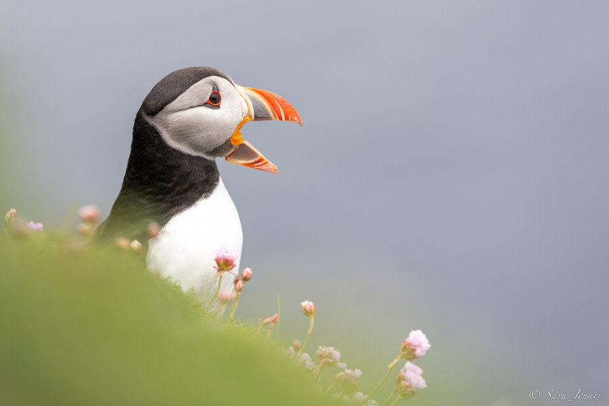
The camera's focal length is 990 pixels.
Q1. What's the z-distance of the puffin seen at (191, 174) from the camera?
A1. Somewhere near 0.491 m.

